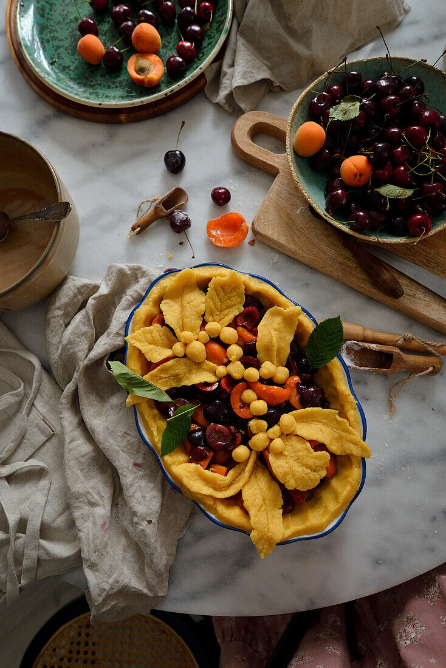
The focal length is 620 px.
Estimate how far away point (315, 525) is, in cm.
56.0
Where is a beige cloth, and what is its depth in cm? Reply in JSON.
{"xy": [110, 449], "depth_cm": 62.2}
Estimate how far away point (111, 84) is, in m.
0.700
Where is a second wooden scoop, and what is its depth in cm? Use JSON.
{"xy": [386, 359], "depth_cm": 65.8}
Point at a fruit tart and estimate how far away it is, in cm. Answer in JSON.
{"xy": [246, 403], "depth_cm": 57.9}
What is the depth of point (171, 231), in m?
0.690
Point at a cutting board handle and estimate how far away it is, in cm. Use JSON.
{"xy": [253, 149], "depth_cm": 68.7}
